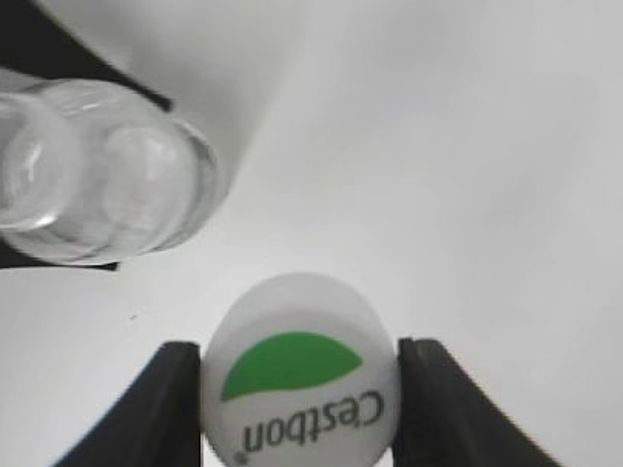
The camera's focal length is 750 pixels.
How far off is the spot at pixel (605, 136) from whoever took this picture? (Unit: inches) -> I'd say 13.3 in.
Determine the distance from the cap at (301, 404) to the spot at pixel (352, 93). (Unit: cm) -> Roughly 24.0 cm in a straight line.
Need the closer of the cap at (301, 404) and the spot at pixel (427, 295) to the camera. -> The cap at (301, 404), by the look of it.
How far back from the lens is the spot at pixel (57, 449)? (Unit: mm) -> Around 347 mm.
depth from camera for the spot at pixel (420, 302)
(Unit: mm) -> About 343 mm from the camera.
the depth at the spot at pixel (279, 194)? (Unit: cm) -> The camera is 33.9 cm from the spot at pixel (279, 194).
